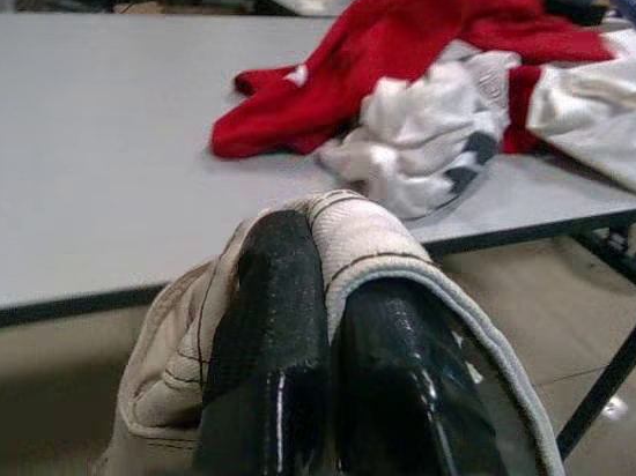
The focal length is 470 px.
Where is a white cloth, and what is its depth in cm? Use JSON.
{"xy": [411, 157], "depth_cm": 34.6}
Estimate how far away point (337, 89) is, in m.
0.42
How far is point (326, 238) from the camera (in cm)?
7.9
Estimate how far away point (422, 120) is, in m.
0.35
